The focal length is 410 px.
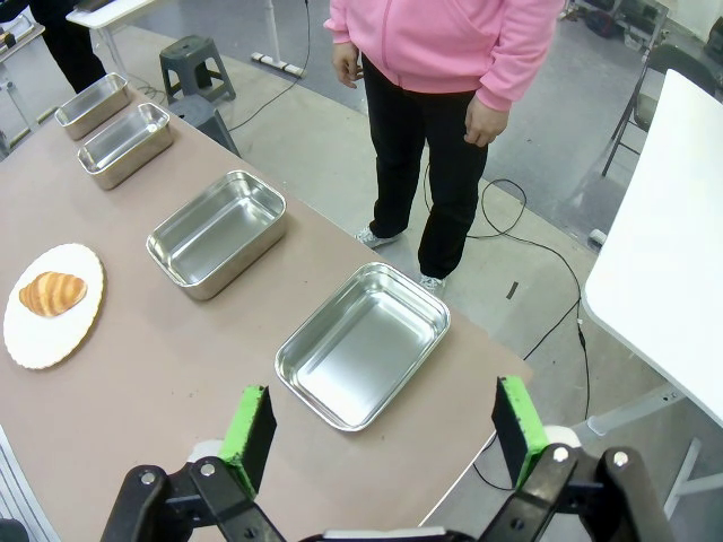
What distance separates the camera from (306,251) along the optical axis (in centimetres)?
56.1

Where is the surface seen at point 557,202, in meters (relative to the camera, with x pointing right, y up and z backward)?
(0.927, 0.364, -1.759)

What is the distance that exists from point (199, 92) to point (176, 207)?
2.02 m

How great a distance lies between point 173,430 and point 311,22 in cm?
316.7

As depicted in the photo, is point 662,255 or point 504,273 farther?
point 504,273

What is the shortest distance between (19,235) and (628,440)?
6.165 ft

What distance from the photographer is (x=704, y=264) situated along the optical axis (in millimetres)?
559

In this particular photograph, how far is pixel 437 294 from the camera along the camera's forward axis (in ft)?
4.89

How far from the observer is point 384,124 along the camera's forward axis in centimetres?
110.2

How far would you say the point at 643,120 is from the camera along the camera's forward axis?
59.56 inches

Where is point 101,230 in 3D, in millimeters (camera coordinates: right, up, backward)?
(-444, 82, -591)

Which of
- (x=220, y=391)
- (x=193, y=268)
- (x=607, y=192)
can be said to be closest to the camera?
(x=220, y=391)

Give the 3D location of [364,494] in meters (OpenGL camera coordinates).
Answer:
(0.002, -0.232, -0.399)

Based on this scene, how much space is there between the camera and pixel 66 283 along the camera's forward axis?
0.50 meters

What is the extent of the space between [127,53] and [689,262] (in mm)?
3915

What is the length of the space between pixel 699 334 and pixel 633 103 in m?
1.75

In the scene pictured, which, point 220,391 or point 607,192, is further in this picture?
point 607,192

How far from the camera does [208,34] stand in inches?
108.35

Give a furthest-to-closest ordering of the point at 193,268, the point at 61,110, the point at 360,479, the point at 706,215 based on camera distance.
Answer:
1. the point at 61,110
2. the point at 706,215
3. the point at 193,268
4. the point at 360,479

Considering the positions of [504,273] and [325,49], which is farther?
[325,49]

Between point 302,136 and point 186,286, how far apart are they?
1746mm

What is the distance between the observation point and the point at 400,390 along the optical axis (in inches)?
16.93

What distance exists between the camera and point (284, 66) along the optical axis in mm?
2315
